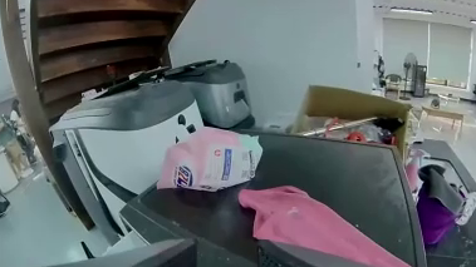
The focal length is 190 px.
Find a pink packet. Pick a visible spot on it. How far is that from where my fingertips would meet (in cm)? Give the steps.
Where the fingertips would meet: at (216, 239), depth ≈ 10.7 cm
Pink packet: at (210, 163), depth ≈ 37.2 cm
Forward = object depth − fingertip depth = 37.2 − 10.7 = 26.5 cm
Right of the fingertips ≈ -2.8 cm
Down from the fingertips ≈ -2.7 cm
Total distance = √(forward² + right² + down²) = √(26.5² + (-2.8)² + (-2.7)²) = 26.8 cm
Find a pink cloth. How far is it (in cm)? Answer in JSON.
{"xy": [317, 225], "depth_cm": 28.0}
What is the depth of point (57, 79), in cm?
121.1
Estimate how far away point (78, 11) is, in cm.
79.2
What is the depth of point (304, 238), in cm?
26.5
